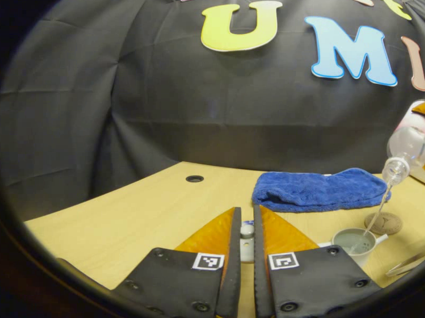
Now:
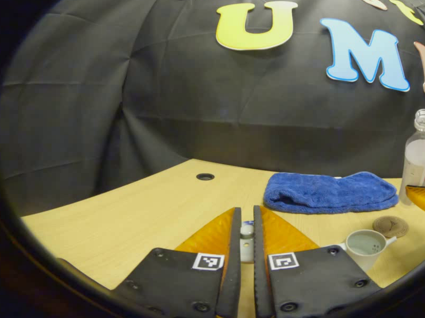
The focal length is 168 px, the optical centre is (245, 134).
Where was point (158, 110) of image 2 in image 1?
[146, 114]
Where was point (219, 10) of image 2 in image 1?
[204, 12]
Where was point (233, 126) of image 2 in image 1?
[221, 128]
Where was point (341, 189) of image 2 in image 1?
[330, 186]
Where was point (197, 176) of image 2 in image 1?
[186, 178]
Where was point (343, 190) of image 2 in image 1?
[332, 187]
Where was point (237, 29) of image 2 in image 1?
[221, 31]
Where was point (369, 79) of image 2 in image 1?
[356, 75]
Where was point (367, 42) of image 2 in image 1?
[353, 39]
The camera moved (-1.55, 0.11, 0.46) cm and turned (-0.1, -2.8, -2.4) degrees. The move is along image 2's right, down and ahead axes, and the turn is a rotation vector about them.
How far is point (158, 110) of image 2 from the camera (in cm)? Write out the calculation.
In image 1: (146, 114)
Lens distortion: too large to triangulate
Depth ≈ 63.1 cm
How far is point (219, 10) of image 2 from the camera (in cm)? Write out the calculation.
In image 1: (204, 12)
Lens distortion: too large to triangulate
Depth ≈ 57.5 cm
